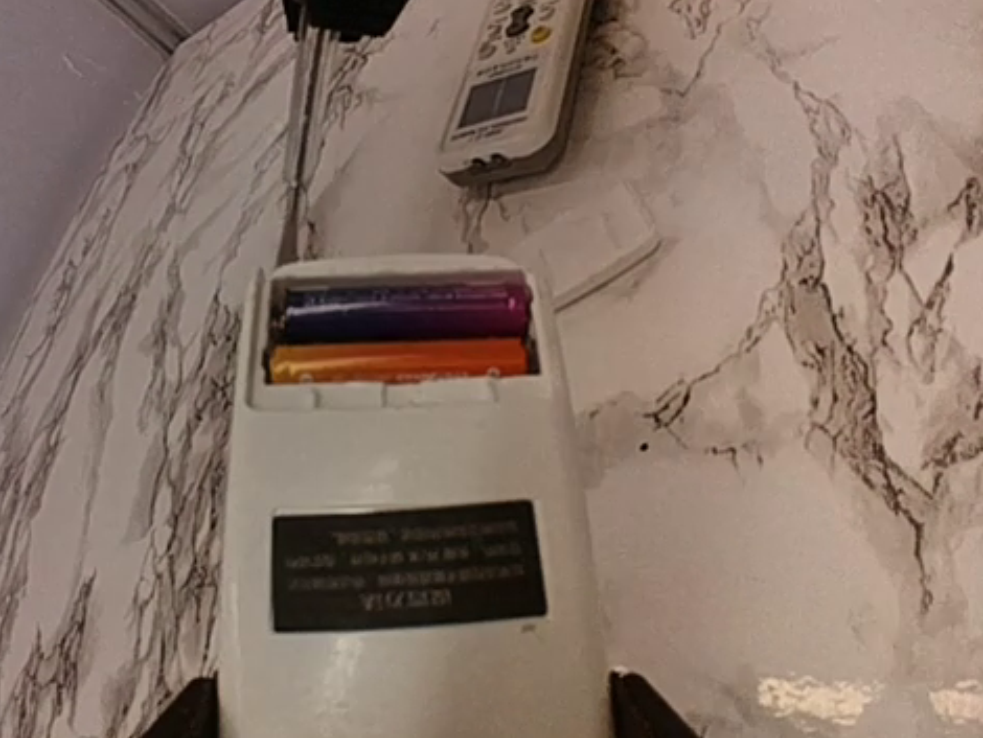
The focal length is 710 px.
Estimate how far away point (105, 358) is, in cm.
40.2
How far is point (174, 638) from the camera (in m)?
0.240
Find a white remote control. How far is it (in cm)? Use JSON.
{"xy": [509, 124], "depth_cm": 23.0}
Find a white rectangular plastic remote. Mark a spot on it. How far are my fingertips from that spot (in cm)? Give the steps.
Where the fingertips would meet: at (419, 714), depth ≈ 9.3 cm
White rectangular plastic remote: at (415, 667), depth ≈ 8.5 cm
Forward = object depth − fingertip depth = 8.5 − 9.3 = -0.8 cm
Right of the fingertips ≈ -0.1 cm
Down from the fingertips ≈ -1.2 cm
Straight-line distance = √(forward² + right² + down²) = √((-0.8)² + (-0.1)² + (-1.2)²) = 1.4 cm
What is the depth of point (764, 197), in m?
0.180
